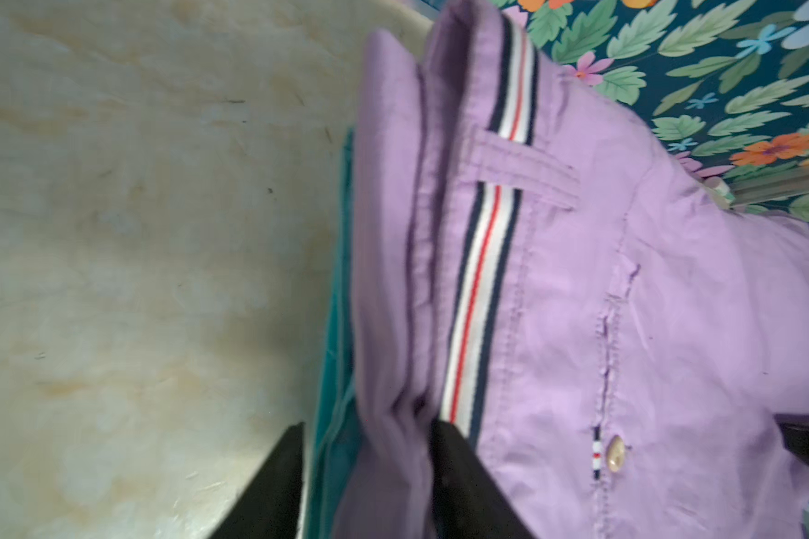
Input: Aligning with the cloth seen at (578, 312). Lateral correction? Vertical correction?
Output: 8.8 cm right and 0.8 cm up
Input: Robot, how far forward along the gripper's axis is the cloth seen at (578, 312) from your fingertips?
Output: 5.0 cm
